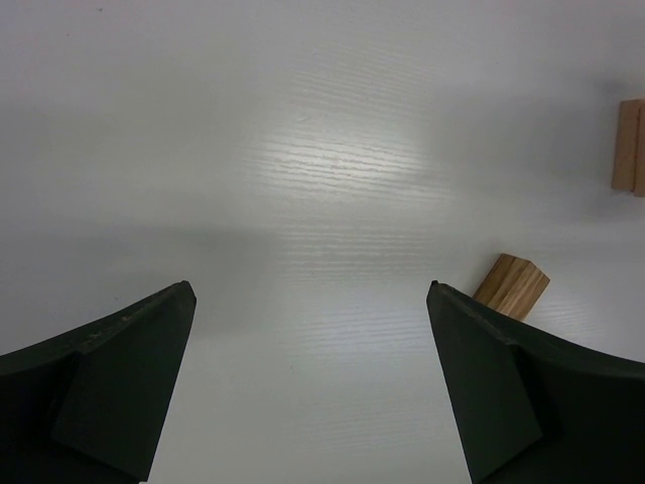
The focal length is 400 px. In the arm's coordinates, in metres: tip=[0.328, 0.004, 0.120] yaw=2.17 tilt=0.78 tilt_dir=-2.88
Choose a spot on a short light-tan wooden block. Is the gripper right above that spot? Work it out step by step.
Short light-tan wooden block: pixel (512, 282)
Where the gripper would land: (260, 247)
Error right in the picture ≈ 0.188 m
Error up in the picture ≈ -0.035 m
Picture right, in the arm's axes = (cos(yaw), sin(yaw)) = (cos(2.17), sin(2.17)) = (-0.564, 0.826)
Picture up, in the arm's axes = (-sin(yaw), cos(yaw)) = (-0.826, -0.564)
Move = error right × picture right + error up × picture up = 0.188 × (-0.564, 0.826) + (-0.035) × (-0.826, -0.564) = (-0.077, 0.175) m
New position = tip + move = (0.328, 0.004) + (-0.077, 0.175) = (0.251, 0.179) m
Distance to move = √((-0.077)² + 0.175²) = 0.191 m
Lined up (within 0.02 m)? 0.191 ≥ 0.02, so no
